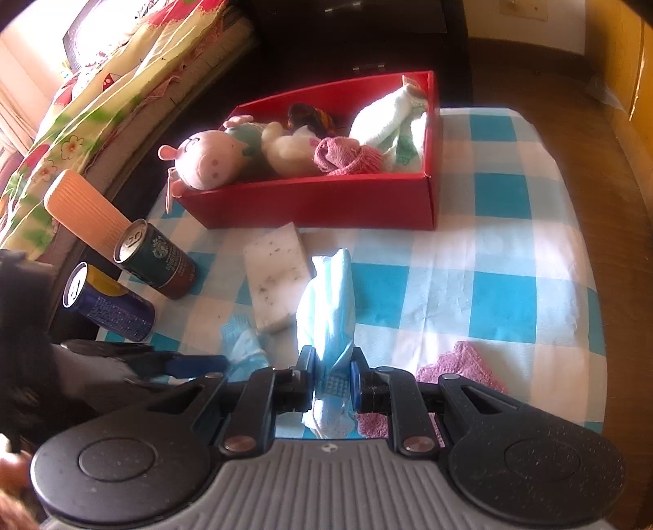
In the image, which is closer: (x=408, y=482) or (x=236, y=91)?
(x=408, y=482)

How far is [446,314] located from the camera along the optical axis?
22.4cm

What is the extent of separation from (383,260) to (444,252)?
55mm

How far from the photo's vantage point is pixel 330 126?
1.098 ft

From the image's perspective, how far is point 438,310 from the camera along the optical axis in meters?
0.229

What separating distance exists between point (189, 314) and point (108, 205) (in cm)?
17.0

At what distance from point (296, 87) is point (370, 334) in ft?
2.774

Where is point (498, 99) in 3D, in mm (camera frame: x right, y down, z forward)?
(500, -545, 675)

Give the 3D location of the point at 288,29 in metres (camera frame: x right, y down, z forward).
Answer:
(-0.106, -0.669, 0.590)

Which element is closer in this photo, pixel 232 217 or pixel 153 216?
pixel 232 217

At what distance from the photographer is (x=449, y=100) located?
0.666m

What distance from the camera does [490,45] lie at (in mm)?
703

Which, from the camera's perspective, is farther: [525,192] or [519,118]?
[519,118]

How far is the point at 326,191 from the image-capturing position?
24.9cm

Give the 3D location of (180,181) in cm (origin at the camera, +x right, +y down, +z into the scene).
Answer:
(-16.8, -11.5, 30.1)

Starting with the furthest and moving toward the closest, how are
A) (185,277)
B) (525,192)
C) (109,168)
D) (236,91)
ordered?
1. (236,91)
2. (109,168)
3. (185,277)
4. (525,192)

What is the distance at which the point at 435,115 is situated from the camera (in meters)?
0.261

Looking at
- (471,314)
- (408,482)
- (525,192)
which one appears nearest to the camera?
(408,482)

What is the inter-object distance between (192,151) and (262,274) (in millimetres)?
145

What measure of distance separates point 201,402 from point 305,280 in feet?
0.631

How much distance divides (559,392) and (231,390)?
220 millimetres

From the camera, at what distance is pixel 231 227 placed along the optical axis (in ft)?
1.158

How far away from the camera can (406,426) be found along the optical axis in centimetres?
6.3
